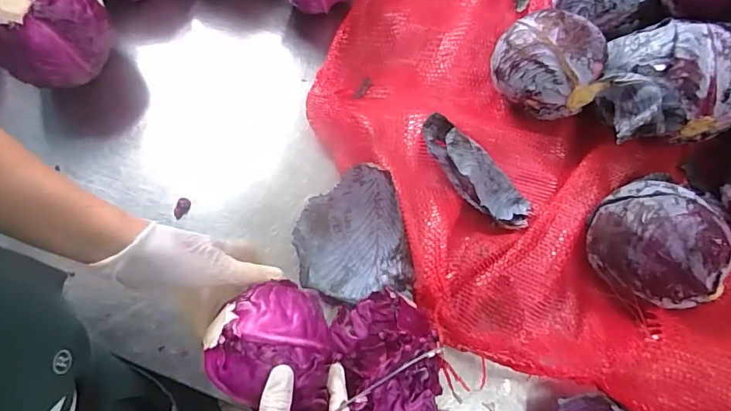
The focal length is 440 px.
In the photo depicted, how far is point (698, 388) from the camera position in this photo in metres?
0.330

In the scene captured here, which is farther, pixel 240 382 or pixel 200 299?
pixel 200 299

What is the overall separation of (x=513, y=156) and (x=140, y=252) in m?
0.371

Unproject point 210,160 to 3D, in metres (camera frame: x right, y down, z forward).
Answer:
(-0.260, -0.077, 0.740)

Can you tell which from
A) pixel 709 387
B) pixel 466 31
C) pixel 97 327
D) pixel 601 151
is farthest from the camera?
pixel 466 31

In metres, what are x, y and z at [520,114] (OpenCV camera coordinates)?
(0.188, -0.110, 0.514)

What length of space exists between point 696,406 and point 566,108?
285 mm

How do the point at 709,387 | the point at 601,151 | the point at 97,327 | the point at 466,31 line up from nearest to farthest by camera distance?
the point at 709,387, the point at 97,327, the point at 601,151, the point at 466,31

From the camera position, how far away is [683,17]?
422 millimetres

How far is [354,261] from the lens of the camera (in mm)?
455

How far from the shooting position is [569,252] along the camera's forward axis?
0.422 metres

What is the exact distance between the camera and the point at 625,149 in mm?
460

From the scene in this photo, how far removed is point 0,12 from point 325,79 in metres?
0.305

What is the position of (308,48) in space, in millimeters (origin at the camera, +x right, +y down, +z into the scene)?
(-74, -203, 554)

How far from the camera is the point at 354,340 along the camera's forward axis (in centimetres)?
41.2

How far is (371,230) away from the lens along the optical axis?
0.459 m

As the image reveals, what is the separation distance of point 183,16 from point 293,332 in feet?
1.497

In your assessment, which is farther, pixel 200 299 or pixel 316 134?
pixel 316 134

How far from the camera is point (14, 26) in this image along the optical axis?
412 mm

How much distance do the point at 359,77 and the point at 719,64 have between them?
0.370m

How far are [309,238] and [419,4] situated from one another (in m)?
0.352

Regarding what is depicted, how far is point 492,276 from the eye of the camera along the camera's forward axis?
1.373ft

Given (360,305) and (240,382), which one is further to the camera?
(360,305)
